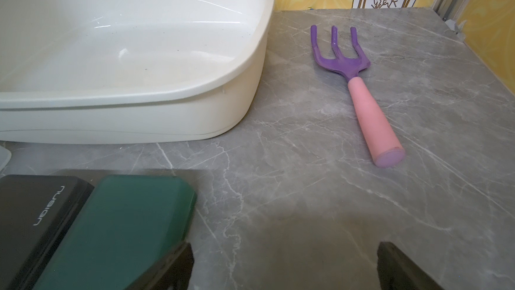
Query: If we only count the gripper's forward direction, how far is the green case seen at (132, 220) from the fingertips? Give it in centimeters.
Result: Approximately 3.7cm
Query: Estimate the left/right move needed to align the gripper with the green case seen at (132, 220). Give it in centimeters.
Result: Left 10.3cm
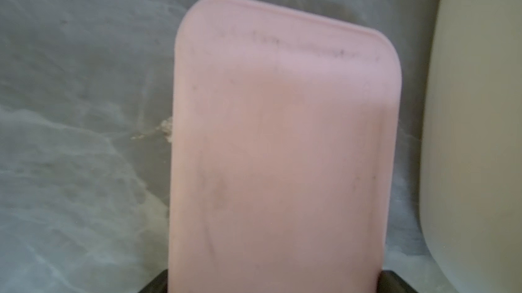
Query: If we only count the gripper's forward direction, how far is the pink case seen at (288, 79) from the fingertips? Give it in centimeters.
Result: Approximately 2.1cm
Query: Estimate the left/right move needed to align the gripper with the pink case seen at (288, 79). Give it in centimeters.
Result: Right 0.5cm
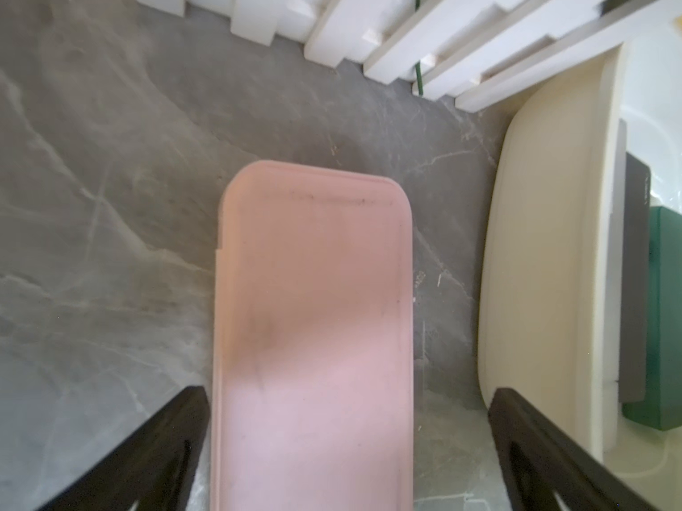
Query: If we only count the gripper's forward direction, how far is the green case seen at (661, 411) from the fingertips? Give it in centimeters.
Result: Approximately 10.9cm
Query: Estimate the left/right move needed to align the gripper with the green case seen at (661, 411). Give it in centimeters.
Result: Right 28.4cm
